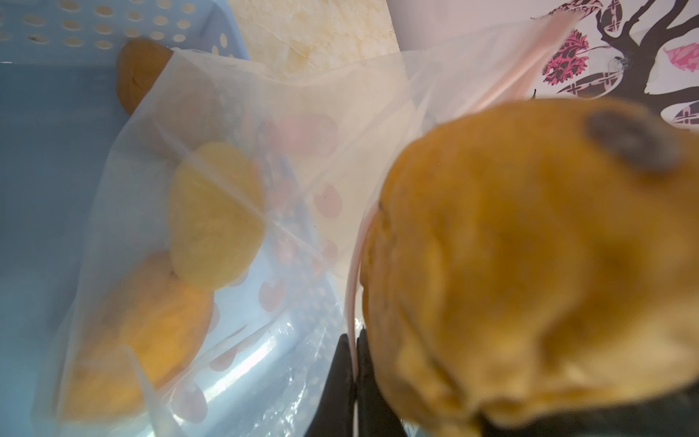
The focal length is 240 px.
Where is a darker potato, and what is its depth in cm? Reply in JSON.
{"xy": [140, 72], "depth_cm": 15.9}
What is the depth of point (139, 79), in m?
0.16
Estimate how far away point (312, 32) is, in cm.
36.1
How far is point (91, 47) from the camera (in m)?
0.17
